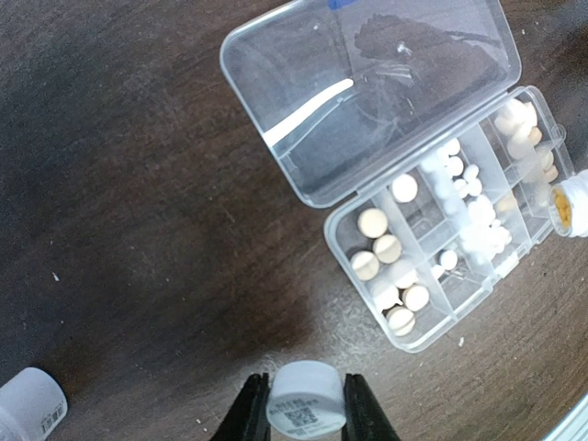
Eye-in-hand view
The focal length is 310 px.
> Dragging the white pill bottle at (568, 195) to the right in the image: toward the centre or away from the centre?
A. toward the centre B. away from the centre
B
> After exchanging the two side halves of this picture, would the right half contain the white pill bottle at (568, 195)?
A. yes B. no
B
